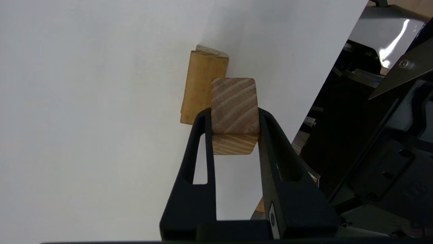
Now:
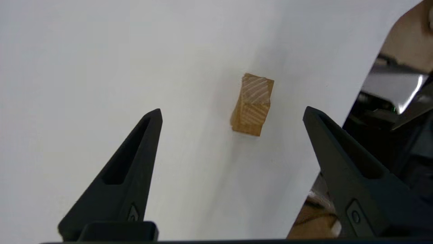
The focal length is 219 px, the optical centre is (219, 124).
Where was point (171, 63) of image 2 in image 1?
[100, 38]
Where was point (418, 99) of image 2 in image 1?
[401, 66]
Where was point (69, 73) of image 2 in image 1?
out of view
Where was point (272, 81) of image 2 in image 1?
[226, 60]
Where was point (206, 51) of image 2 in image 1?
[143, 19]
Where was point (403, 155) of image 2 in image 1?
[377, 129]
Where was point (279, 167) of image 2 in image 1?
hidden
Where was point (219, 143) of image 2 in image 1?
[175, 130]
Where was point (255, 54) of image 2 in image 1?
[207, 20]
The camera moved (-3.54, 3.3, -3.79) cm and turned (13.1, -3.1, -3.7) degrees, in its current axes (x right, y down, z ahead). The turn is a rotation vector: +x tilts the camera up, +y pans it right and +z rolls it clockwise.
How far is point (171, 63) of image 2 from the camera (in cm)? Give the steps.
Match in image 1: (100, 38)
Lens distortion: small
Corrected for the turn = (100, 38) rotated by (-13.1, 3.1, 3.7) degrees = (125, 87)
Shift in x = 125 - 171 = -46 px
Pixels from centre = 125 - 219 = -94 px
Depth = (focal length * move right - pixels from centre * move ahead) / shift = (219 * (-3.54) - (-94) * (-3.79)) / (-46) = (-775.26 - 356.26) / (-46) = -1131.52 / (-46) = 24.6 cm
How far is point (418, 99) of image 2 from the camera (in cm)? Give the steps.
Match in image 1: (401, 66)
Lens distortion: small
Corrected for the turn = (401, 66) rotated by (-13.1, 3.1, 3.7) degrees = (418, 128)
Shift in y = 128 - 99 = 29 px
Pixels from centre = 128 - 124 = 4 px
Depth = (focal length * move down - pixels from centre * move ahead) / shift = (219 * 3.3 - 4 * (-3.79)) / 29 = (722.7 - (-15.16)) / 29 = 737.86 / 29 = 25.4 cm
